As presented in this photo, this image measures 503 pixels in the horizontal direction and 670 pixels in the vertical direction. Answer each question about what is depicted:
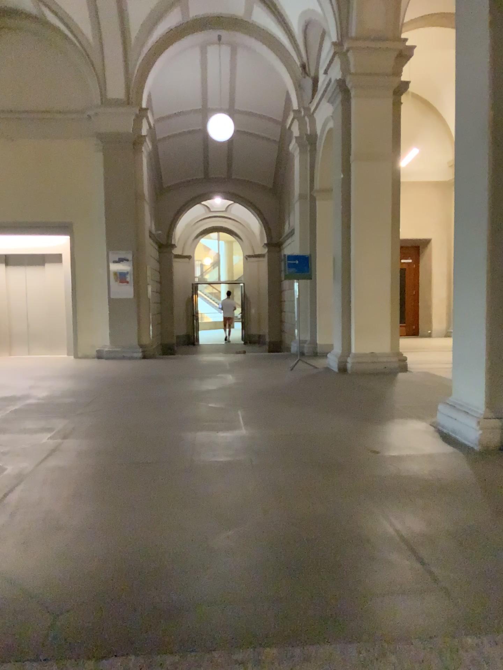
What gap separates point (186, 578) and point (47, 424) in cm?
300

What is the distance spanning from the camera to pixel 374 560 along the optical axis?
2293mm

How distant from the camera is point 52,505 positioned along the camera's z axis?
2.97 m

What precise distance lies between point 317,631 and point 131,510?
1.35 meters

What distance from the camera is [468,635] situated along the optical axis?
179cm

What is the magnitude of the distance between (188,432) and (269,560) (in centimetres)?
229

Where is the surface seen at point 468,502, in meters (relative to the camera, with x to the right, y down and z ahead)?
(1.14, 0.89, 2.92)

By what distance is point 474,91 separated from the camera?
4012 millimetres

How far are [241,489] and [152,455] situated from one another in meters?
0.94

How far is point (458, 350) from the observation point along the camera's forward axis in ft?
14.4

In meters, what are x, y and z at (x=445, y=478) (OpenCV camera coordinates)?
(1.14, 0.87, 3.30)

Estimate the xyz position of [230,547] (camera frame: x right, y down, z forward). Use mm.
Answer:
(-96, 939, 2434)

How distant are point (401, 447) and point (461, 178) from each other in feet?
6.80

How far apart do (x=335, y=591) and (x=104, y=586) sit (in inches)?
34.4

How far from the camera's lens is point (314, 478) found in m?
3.33

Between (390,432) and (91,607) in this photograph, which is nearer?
(91,607)

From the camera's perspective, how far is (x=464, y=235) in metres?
4.18

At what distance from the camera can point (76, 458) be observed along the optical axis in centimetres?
381

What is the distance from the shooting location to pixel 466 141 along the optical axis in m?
4.12
